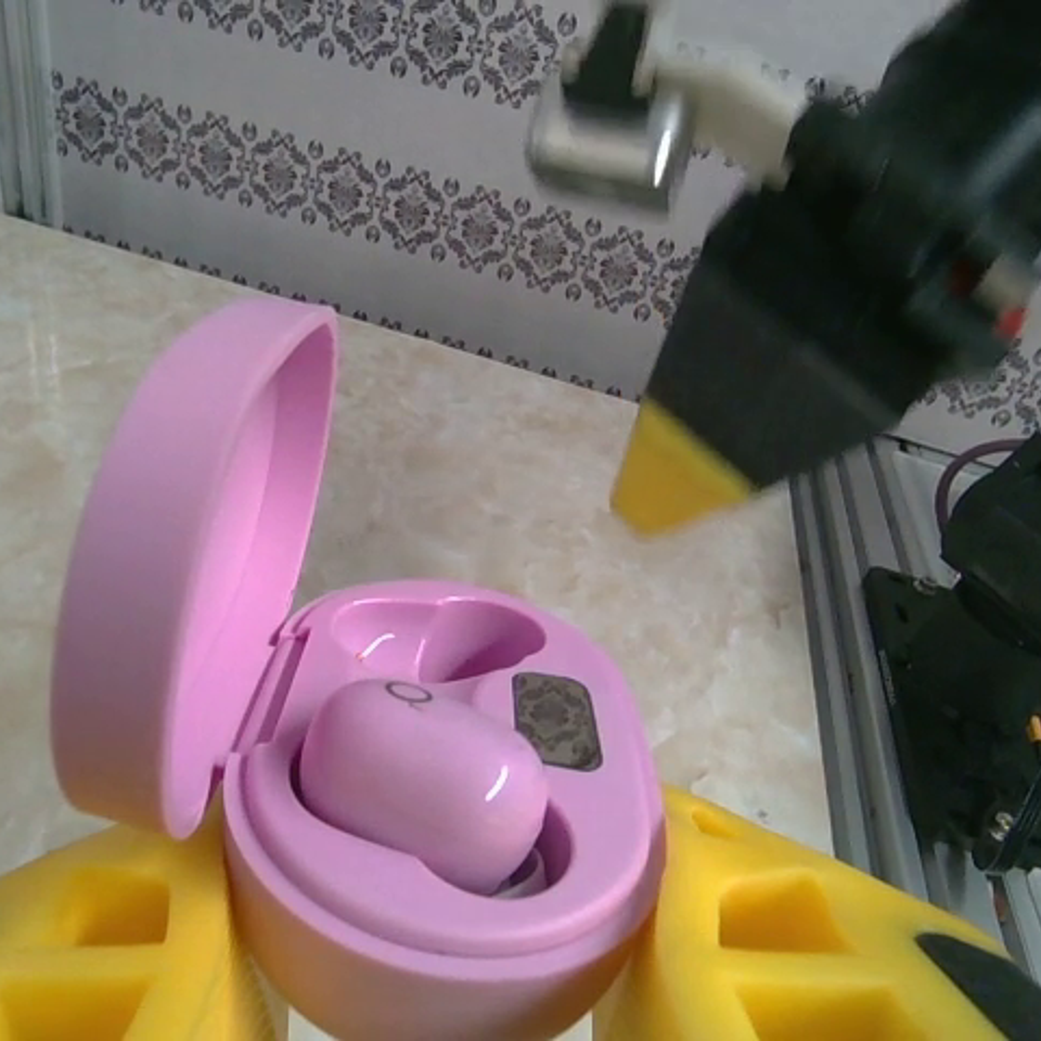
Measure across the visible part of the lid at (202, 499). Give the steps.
Physical span ≈ 4.4 cm
Opposite edges: (114, 818), (258, 299)
Apparent span = √((258 − 114)² + (818 − 299)²) = 539 px
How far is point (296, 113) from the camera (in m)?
0.694
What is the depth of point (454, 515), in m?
0.513
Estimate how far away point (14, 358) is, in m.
0.558
